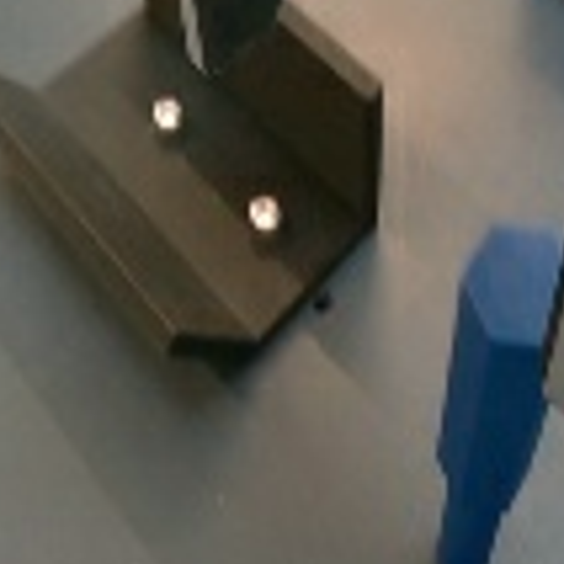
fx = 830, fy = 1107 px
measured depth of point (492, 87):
0.31 meters
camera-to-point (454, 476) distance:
0.19 meters
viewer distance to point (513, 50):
0.32 meters
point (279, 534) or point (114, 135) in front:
Point (279, 534)
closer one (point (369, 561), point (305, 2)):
Point (369, 561)
